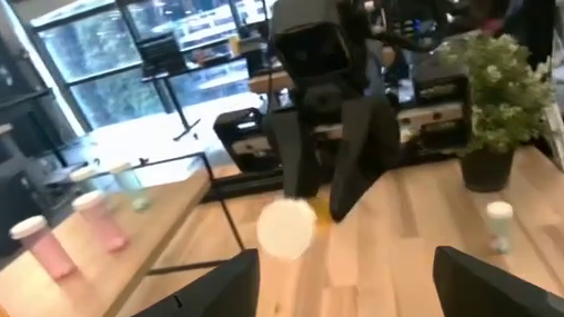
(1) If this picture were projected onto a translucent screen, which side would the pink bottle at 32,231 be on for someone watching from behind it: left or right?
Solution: right
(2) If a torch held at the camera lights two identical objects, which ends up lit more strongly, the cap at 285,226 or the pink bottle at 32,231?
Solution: the cap
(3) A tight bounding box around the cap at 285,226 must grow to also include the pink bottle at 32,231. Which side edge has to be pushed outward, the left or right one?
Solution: left
